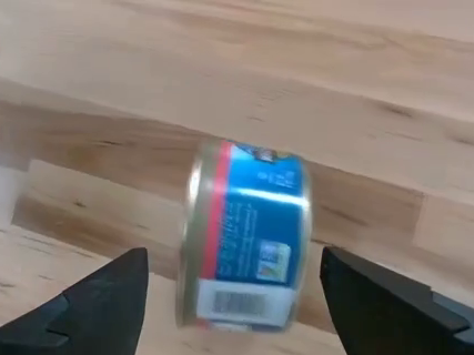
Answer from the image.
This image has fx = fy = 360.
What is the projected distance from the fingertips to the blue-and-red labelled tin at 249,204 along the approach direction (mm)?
18 mm
